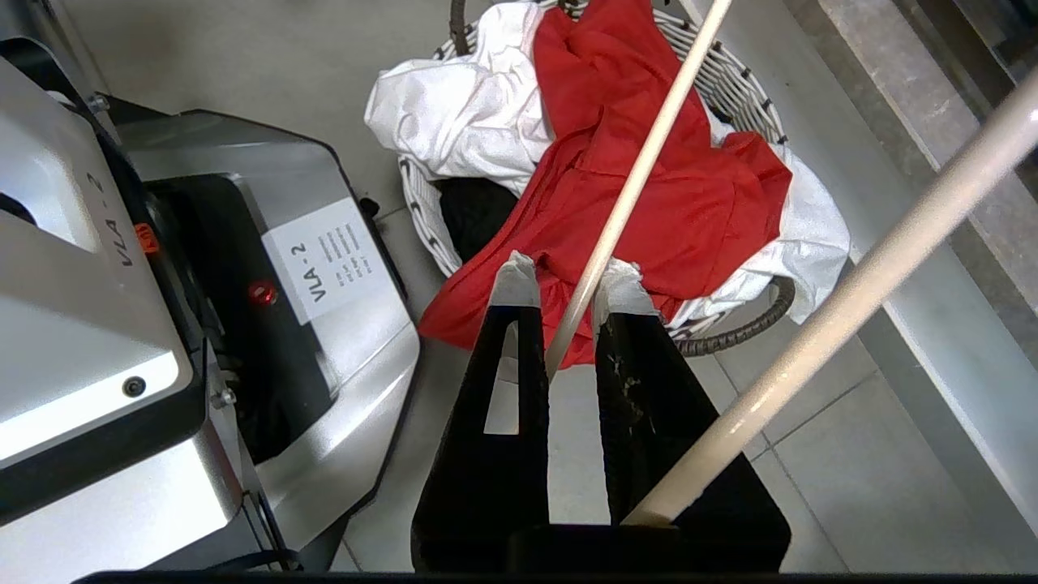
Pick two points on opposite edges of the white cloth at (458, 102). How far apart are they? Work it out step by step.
Actual size ≈ 15.7 cm
Edge pixels: (366, 109), (539, 97)
Size in pixels = √((539 − 366)² + (109 − 97)²) = 173 px
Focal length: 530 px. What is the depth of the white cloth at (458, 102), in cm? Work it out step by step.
Distance = focal length × actual size ÷ size in pixels = 530 × 15.7 ÷ 173 = 48.1 cm
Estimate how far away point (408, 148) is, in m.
0.474
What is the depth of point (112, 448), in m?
0.267
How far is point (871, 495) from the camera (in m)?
0.799
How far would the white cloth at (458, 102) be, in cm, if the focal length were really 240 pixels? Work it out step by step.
Distance = focal length × actual size ÷ size in pixels = 240 × 15.7 ÷ 173 = 21.8 cm
